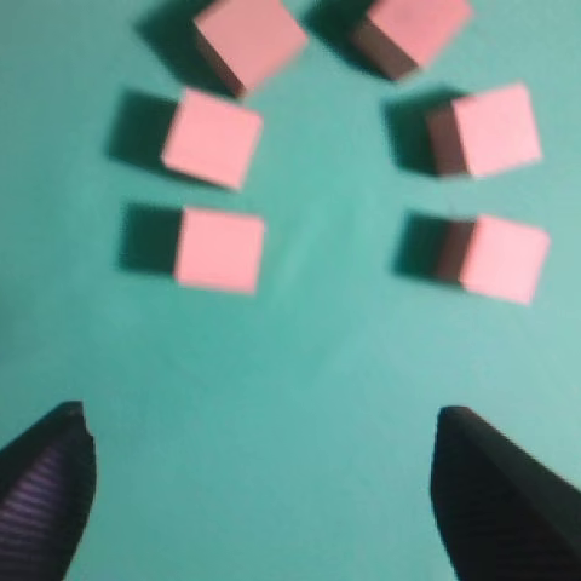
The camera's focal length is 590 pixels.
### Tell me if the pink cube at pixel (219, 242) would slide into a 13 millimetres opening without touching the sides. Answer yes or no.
no

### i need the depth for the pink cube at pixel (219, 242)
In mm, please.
226

